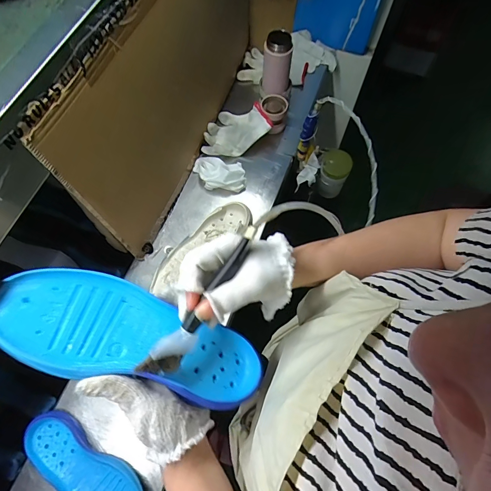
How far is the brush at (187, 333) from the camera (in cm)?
31.0
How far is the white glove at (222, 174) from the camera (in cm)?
79.0
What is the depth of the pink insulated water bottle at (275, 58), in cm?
78.1
